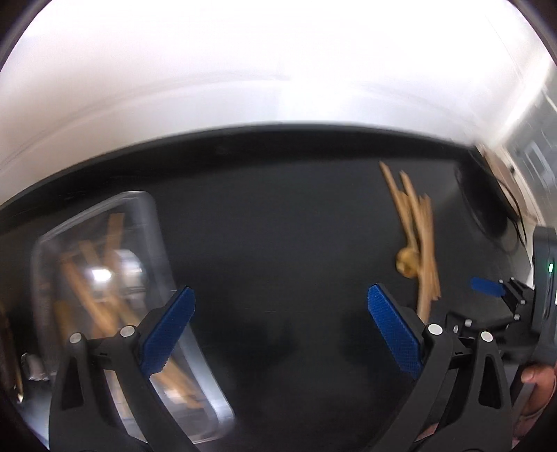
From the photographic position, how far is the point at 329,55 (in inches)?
9.00

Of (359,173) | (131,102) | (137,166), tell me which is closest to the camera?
(131,102)

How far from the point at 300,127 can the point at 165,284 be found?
0.311m

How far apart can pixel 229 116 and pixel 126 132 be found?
0.161 meters

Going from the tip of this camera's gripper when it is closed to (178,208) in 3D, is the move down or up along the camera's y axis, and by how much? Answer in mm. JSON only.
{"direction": "up", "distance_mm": 62}

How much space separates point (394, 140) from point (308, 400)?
510 mm

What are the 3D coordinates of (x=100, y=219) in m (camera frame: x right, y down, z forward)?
(-0.245, -0.012, 0.228)

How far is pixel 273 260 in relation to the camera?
0.269 metres

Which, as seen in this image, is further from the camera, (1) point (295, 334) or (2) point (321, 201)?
(2) point (321, 201)

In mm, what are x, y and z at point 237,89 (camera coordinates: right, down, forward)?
(-52, -193, 252)

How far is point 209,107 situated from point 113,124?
5.81 inches

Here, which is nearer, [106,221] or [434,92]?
[106,221]

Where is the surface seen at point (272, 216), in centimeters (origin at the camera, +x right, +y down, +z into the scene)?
(-0.3, -1.7, 29.9)

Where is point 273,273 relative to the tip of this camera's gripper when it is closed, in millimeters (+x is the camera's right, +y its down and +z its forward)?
(-2, 21, 131)

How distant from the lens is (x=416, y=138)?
42.4cm

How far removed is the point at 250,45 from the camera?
0.639 ft

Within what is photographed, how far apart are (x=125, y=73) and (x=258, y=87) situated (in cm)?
18.8

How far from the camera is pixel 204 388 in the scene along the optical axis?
0.180 metres

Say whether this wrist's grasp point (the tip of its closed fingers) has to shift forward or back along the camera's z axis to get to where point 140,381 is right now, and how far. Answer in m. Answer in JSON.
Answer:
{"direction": "back", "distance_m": 0.087}

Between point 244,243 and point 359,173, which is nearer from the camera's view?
point 244,243

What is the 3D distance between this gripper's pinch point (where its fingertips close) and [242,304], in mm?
125

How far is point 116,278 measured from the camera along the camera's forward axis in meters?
0.209

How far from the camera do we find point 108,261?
0.216 meters

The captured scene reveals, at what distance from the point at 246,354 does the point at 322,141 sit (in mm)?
352

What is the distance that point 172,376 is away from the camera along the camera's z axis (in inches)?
6.63

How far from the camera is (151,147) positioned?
26.8 centimetres

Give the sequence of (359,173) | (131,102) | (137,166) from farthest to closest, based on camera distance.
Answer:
(359,173) > (137,166) > (131,102)
